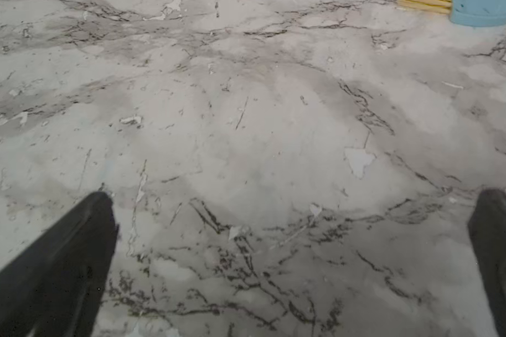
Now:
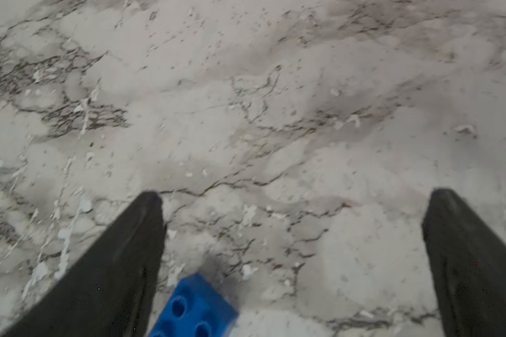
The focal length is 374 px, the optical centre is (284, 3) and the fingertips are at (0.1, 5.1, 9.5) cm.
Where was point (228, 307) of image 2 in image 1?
out of view
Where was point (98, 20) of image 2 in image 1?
out of view
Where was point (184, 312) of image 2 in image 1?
out of view
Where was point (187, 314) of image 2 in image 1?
out of view
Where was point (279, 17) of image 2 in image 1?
out of view
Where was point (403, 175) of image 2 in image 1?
[48, 165]
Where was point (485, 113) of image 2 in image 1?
[157, 106]
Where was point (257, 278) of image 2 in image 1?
out of view
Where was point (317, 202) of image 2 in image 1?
out of view
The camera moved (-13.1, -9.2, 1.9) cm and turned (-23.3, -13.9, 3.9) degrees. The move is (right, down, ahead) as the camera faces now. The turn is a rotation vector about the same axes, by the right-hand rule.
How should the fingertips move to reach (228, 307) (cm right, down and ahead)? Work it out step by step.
In image 1: out of view, so can't triangulate
Estimated depth: about 19.3 cm
Right of the camera: about -2.9 cm
Down from the camera: about 14.7 cm
Offset = (right, down, depth) - fingertips = (-2.9, 14.7, 19.3) - (0.1, 5.1, 9.5) = (-3.0, 9.6, 9.8) cm
Between the fingers? no
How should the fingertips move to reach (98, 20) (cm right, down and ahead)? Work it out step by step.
In image 1: out of view, so can't triangulate
Estimated depth: about 29.1 cm
Right of the camera = (x - centre x) * depth / focal length = (98 - 284) * 29.1 / 374 = -14.5 cm
Down from the camera = (y - centre y) * depth / focal length = (20 - 3) * 29.1 / 374 = 1.3 cm
Offset = (right, down, depth) - fingertips = (-14.5, 1.3, 29.1) - (0.1, 5.1, 9.5) = (-14.6, -3.8, 19.6) cm
Between the fingers? no
